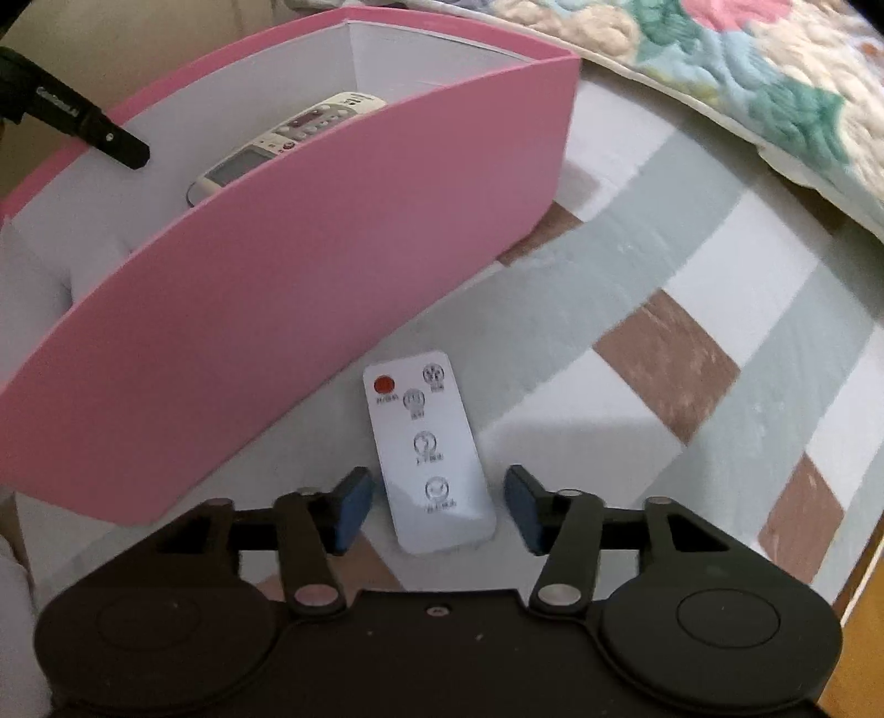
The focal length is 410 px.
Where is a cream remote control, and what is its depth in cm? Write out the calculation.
Location: (437, 489)
Opposite edges: (380, 463), (473, 442)
Size in the image = sqrt((473 - 380)**2 + (463 - 442)**2) = 95 px
True size ~ 4.0 cm
Depth = focal length * true size / size in the image = 410 * 4.0 / 95 = 17.3 cm
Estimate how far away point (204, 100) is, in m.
0.20
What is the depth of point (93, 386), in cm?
9.1
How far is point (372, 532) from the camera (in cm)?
15.7
